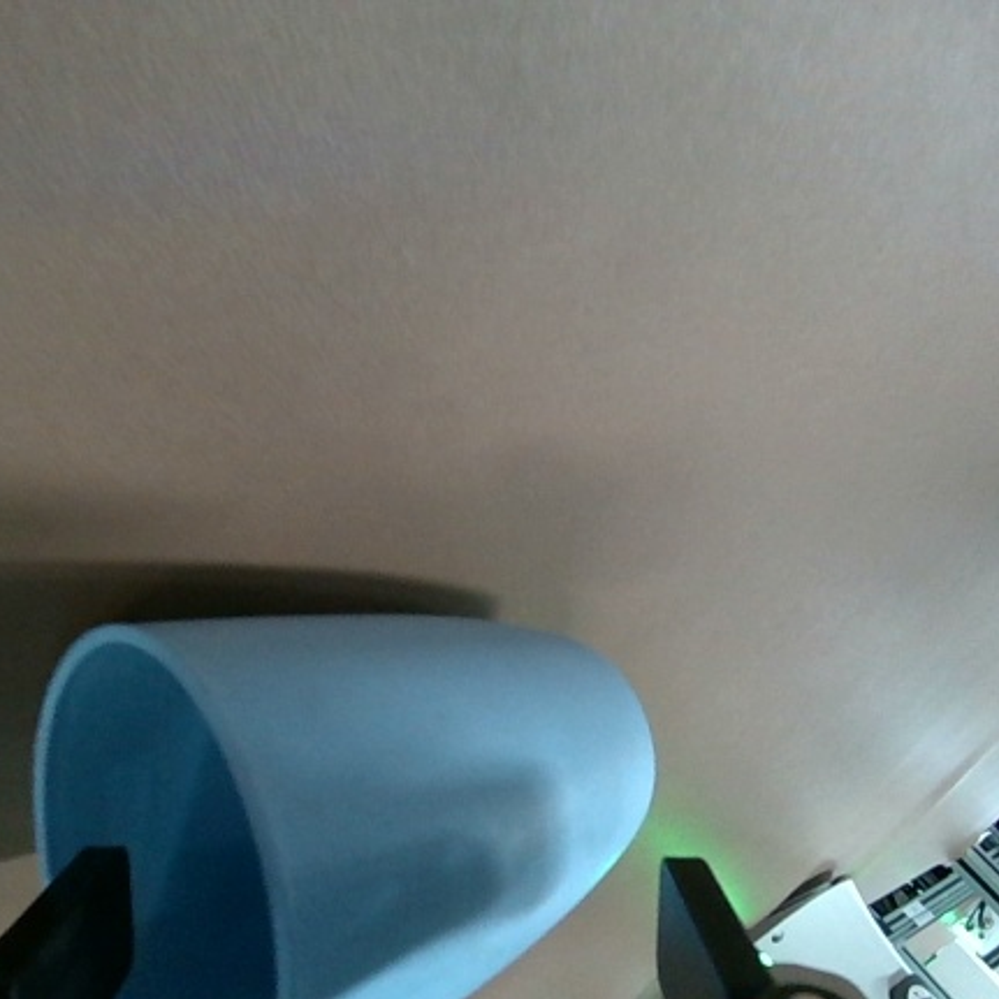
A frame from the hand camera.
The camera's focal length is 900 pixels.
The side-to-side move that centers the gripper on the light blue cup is 0.2 centimetres to the left.
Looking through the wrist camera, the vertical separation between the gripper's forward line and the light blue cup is 3.2 centimetres up.
